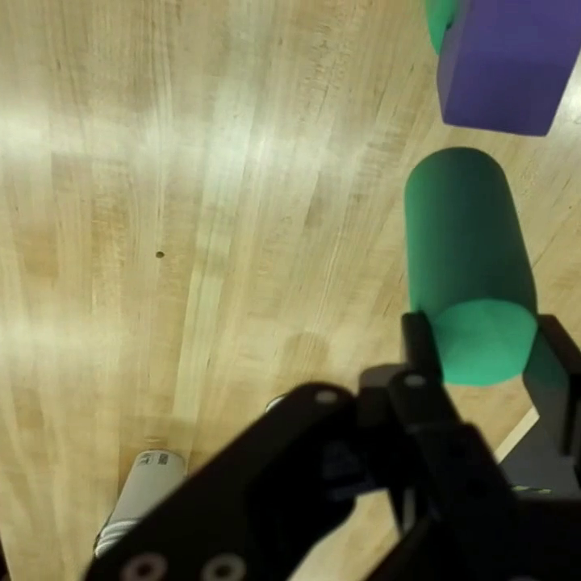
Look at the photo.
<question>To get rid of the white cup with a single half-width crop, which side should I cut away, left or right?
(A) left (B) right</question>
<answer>A</answer>
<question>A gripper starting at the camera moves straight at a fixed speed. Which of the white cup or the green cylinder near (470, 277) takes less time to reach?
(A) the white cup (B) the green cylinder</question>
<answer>B</answer>
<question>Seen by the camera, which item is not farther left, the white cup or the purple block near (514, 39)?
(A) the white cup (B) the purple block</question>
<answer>B</answer>
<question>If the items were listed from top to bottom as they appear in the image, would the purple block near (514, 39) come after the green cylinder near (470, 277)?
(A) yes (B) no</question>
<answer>B</answer>
